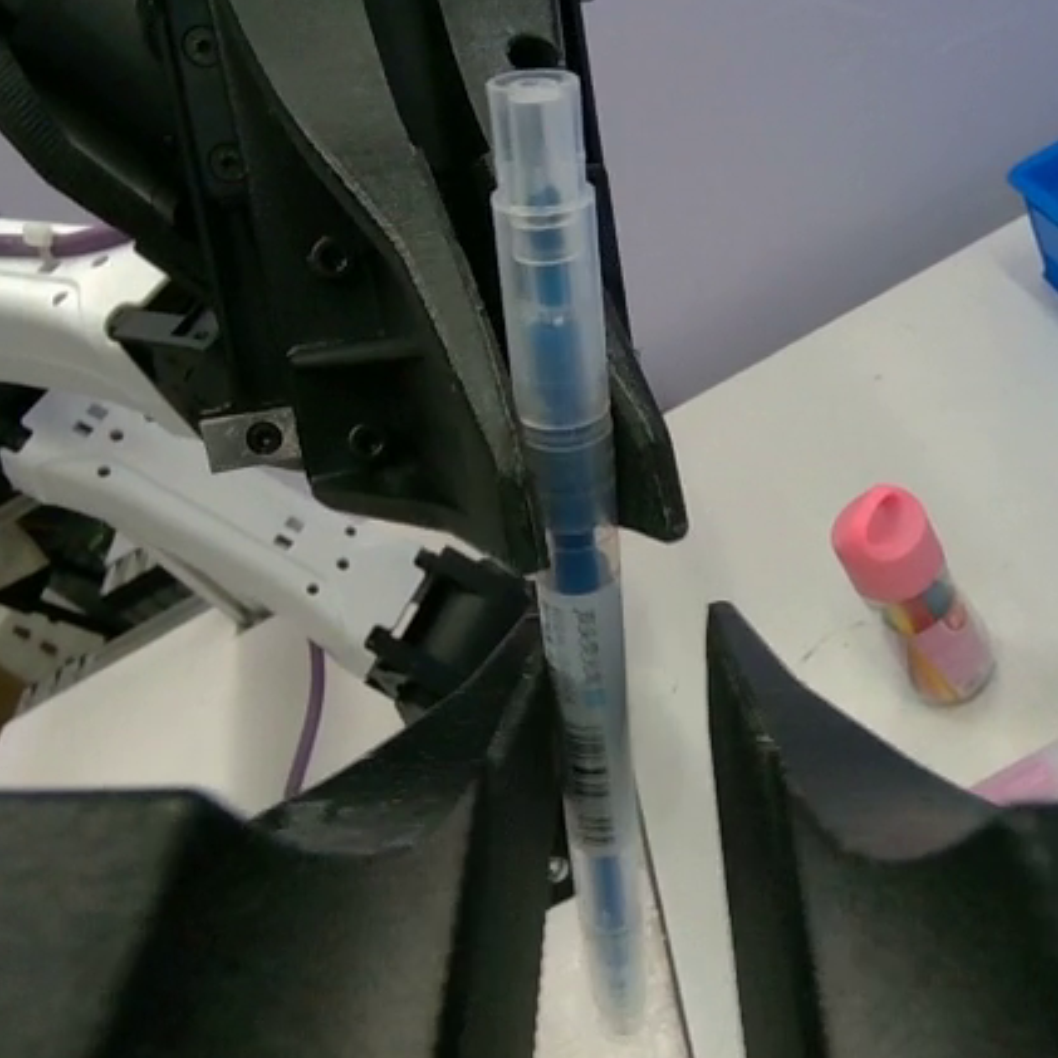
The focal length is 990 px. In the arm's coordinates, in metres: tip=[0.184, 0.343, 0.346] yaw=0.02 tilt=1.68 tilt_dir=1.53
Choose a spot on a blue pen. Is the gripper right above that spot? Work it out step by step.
Blue pen: pixel (544, 214)
Where the gripper would land: (636, 601)
Error right in the image ≈ 0.025 m (as if seen from straight overhead; perspective puts the point's pixel left of the landing spot)
Error up in the image ≈ -0.009 m (as if seen from straight overhead; perspective puts the point's pixel above the landing spot)
Image right, in the arm's axes = (cos(yaw), sin(yaw)) = (cos(0.02), sin(0.02)) = (1.000, 0.020)
Image up, in the arm's axes = (-sin(yaw), cos(yaw)) = (-0.020, 1.000)
Move = error right × image right + error up × image up = 0.025 × (1.000, 0.020) + (-0.009) × (-0.020, 1.000) = (0.025, -0.008) m
Goal = tip + move = (0.184, 0.343) + (0.025, -0.008) = (0.209, 0.335) m
Distance to move = √(0.025² + (-0.008)²) = 0.026 m
Lined up (within 0.02 m)? 0.026 ≥ 0.02, so no
